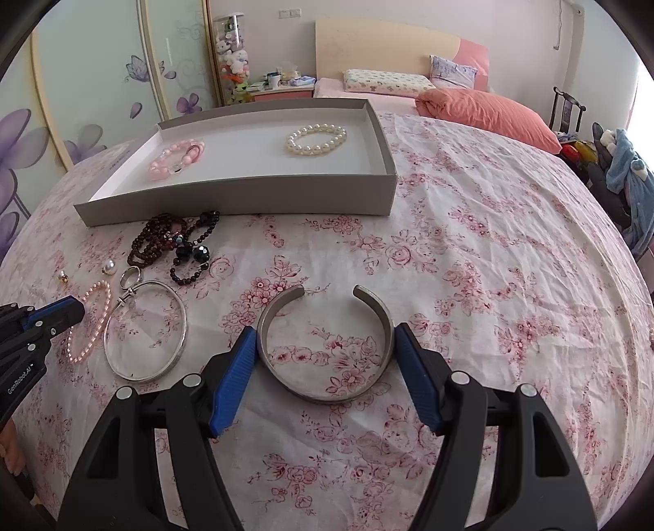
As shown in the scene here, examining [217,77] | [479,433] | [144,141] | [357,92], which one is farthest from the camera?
[217,77]

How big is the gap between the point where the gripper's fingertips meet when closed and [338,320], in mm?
9

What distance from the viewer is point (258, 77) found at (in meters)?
1.64

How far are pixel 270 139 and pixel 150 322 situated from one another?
23.3 cm

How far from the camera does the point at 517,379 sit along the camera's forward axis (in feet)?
0.33

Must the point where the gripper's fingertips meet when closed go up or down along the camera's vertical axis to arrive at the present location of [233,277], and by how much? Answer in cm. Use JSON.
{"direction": "up", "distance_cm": 2.9}

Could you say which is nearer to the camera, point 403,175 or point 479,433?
point 479,433

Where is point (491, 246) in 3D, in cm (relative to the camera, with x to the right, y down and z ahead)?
(12.4, -1.4, 16.0)

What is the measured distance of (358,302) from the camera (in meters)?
0.14

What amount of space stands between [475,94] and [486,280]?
1224 mm

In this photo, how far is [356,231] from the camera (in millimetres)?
169

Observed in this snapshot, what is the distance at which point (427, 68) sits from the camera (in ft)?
4.79

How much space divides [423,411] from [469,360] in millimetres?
57

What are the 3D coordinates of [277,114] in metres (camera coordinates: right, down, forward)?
(-0.066, -0.203, 0.292)

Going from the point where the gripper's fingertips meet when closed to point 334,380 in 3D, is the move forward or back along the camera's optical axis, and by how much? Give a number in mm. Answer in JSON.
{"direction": "back", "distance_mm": 19}

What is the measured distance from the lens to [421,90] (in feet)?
4.32

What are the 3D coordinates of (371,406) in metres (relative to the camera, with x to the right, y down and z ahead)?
(0.020, 0.065, 0.101)

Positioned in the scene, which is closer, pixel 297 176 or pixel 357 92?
pixel 297 176

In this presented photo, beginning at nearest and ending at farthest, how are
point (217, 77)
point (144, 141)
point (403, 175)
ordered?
point (403, 175) → point (144, 141) → point (217, 77)

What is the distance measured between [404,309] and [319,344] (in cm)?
5.0

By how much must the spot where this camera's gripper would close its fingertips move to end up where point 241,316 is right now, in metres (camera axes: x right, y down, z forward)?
(-0.048, -0.008, 0.002)

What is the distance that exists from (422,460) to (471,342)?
0.07 metres

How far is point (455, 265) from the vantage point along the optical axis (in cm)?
14.9

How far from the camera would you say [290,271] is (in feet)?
0.49

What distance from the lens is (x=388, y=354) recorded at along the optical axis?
0.368 feet

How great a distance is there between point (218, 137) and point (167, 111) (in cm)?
142.1

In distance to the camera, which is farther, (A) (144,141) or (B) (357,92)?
(B) (357,92)
